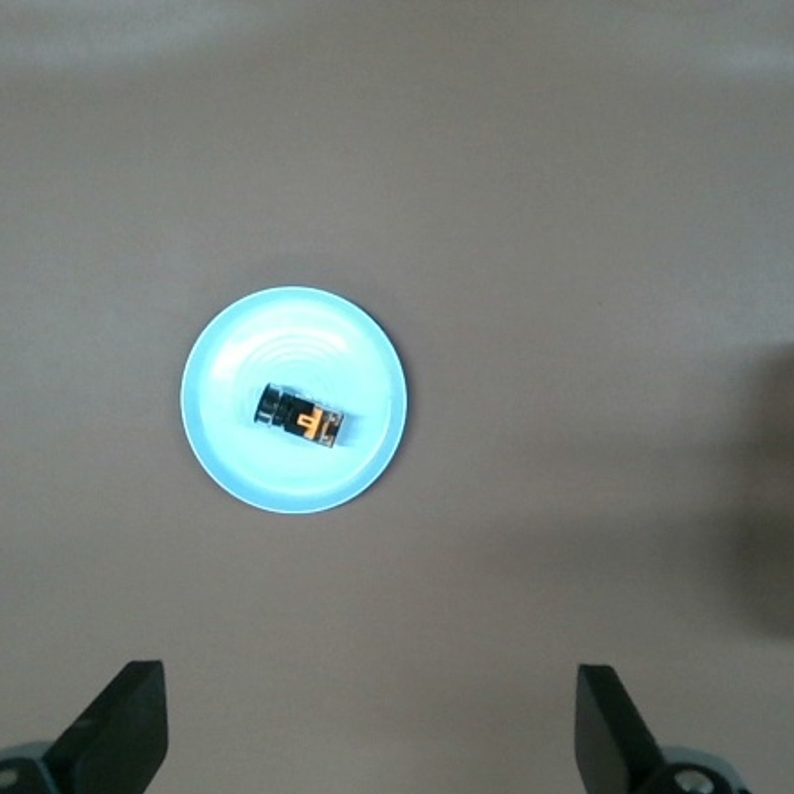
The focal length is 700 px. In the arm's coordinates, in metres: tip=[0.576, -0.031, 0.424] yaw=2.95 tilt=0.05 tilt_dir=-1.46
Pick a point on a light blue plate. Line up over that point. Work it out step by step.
Light blue plate: at (303, 341)
Spot straight below the gripper: (410, 490)
Error right in the picture ≈ -0.087 m
Error up in the picture ≈ 0.126 m
Picture right, in the arm's axes = (cos(yaw), sin(yaw)) = (cos(2.95), sin(2.95)) = (-0.982, 0.190)
Picture up, in the arm's axes = (-sin(yaw), cos(yaw)) = (-0.190, -0.982)
Move = error right × picture right + error up × picture up = -0.087 × (-0.982, 0.190) + 0.126 × (-0.190, -0.982) = (0.061, -0.140) m
New position = tip + move = (0.576, -0.031) + (0.061, -0.140) = (0.637, -0.171) m
Distance to move = √(0.061² + (-0.140)²) = 0.153 m
Lined up already (within 0.02 m)? 0.153 ≥ 0.02, so no
